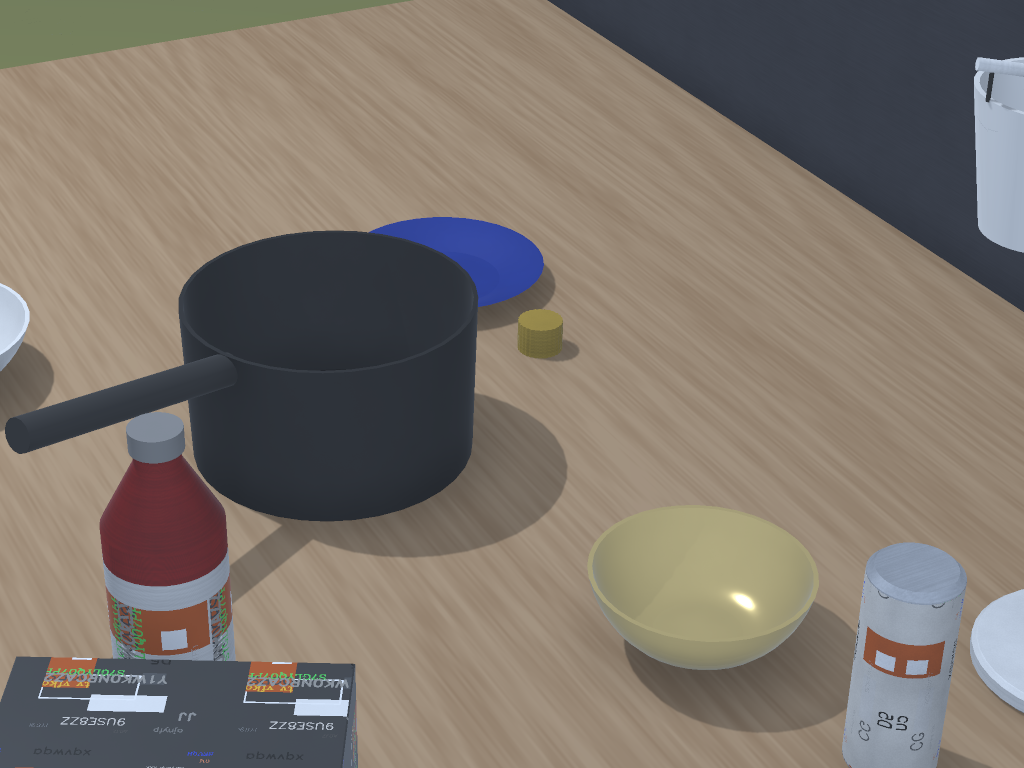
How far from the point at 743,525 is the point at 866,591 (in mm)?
194

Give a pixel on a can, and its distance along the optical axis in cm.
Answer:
[903,657], 107.4 cm

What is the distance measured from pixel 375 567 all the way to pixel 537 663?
0.139m

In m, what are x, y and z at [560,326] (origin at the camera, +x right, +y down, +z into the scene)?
(0.036, -0.043, 1.520)

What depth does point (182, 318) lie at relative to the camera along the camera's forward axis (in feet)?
4.369

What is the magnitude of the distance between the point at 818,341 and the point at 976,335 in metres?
0.124

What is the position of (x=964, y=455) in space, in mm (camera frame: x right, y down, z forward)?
(316, 50, 1419)

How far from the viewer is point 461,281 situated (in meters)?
1.399

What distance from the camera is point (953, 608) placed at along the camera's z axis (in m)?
1.064

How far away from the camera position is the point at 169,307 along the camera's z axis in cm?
158.2

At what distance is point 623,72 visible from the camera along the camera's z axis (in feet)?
6.600

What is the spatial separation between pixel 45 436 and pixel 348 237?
0.341m

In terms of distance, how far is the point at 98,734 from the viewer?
3.315 feet

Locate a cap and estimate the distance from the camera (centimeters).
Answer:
(540,333), 151.3 centimeters

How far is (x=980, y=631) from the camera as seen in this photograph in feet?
4.017

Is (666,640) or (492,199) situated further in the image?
(492,199)

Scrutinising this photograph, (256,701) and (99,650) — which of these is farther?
(99,650)

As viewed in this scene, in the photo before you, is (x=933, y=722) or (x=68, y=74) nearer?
(x=933, y=722)

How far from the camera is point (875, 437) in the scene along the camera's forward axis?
1.437 metres
